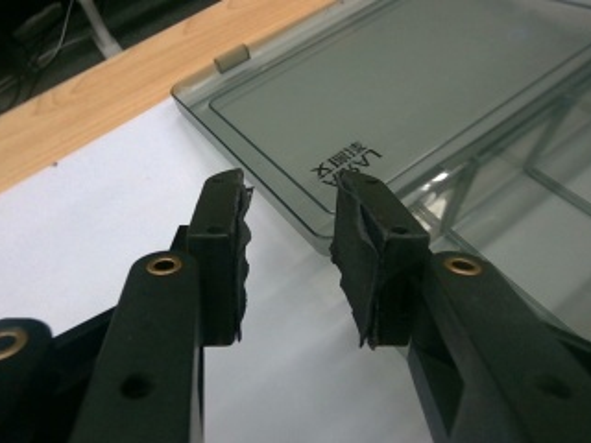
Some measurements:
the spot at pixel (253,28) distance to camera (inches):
11.4
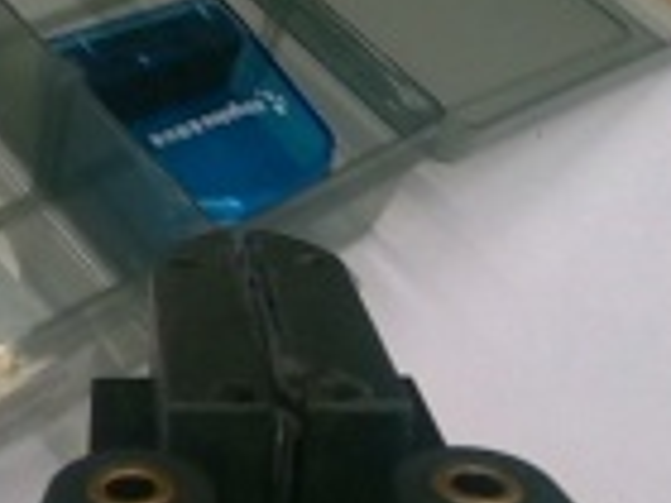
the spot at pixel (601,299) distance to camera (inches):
10.6
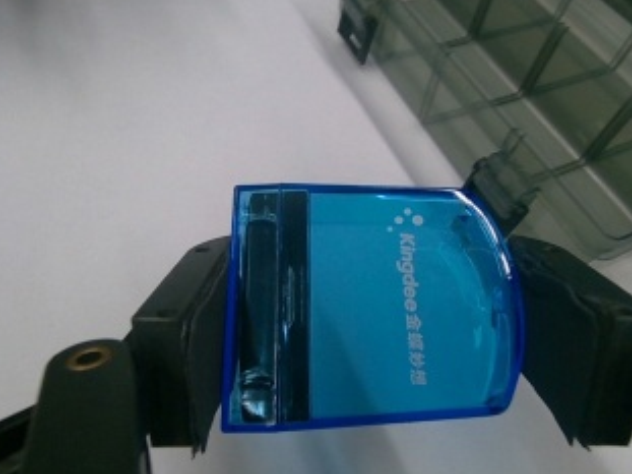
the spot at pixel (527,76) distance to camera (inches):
8.6
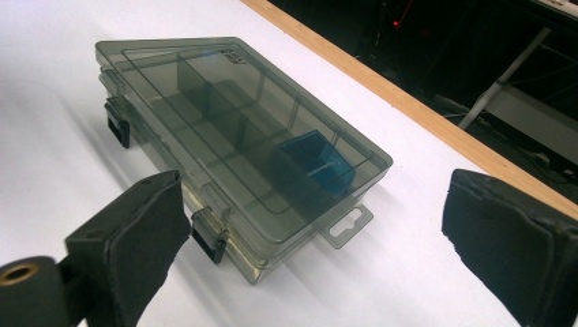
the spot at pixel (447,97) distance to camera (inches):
74.8
